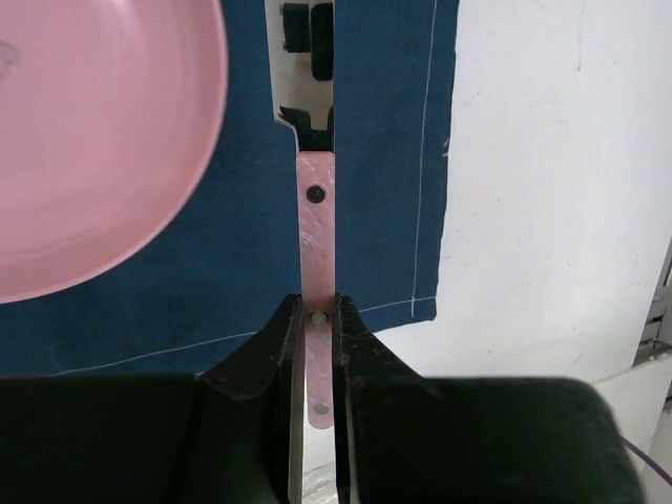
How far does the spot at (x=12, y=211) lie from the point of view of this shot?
17.6 cm.
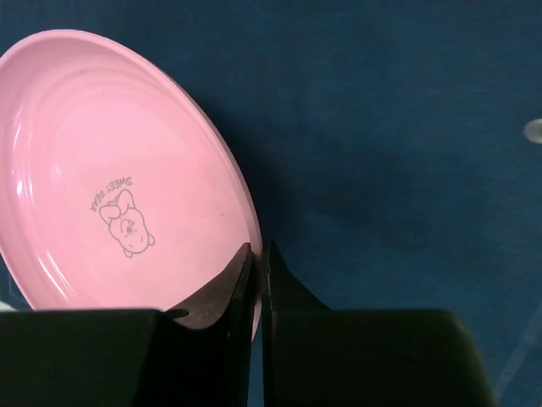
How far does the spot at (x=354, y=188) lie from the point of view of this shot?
17.6 cm.
